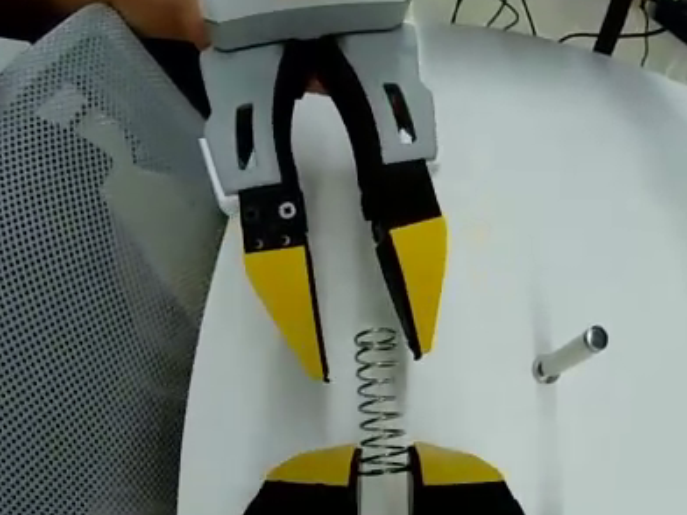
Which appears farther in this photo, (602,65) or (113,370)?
(602,65)

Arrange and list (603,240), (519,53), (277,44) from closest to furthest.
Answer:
(277,44) → (603,240) → (519,53)

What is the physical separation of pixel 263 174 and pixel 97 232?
0.126 metres

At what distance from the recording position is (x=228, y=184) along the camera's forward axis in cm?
12.2

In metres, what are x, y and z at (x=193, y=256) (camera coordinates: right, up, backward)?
(-0.104, 0.002, -0.244)

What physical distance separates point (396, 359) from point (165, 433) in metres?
0.154

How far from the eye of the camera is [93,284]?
0.571 ft

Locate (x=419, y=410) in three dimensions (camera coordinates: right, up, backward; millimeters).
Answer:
(38, -77, -173)

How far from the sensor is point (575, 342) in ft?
0.452

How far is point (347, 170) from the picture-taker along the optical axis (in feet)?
0.857

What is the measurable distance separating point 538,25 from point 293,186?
2.539ft

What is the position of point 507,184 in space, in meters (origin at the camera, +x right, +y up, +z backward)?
(0.117, 0.054, -0.247)

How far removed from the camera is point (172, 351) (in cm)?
21.9

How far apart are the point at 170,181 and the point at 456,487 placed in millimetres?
235

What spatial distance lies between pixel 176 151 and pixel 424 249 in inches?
7.45

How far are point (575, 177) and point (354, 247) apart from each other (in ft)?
0.611

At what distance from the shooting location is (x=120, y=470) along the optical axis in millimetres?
158

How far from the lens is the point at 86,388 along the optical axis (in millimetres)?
157

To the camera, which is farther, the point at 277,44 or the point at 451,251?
the point at 451,251

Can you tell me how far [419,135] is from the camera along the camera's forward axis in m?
0.127

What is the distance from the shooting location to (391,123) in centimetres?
12.7

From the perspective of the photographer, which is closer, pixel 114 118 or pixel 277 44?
pixel 277 44

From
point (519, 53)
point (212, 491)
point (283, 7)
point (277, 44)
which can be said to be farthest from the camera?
point (519, 53)
